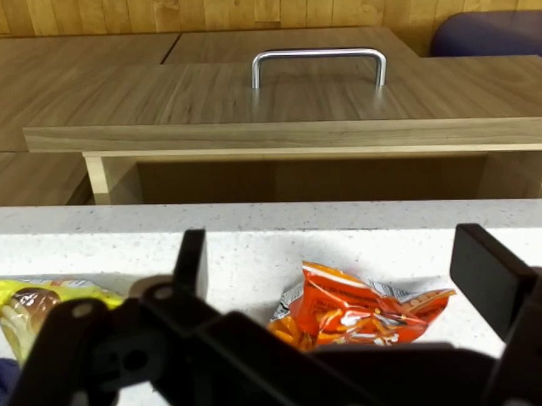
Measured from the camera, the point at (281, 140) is 324 mm away.
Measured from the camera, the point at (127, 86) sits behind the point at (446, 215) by 61 mm.
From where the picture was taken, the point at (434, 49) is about 1039 mm away.
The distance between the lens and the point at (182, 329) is 97 mm.
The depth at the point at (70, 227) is 313 mm.
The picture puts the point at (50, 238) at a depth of 308 mm.
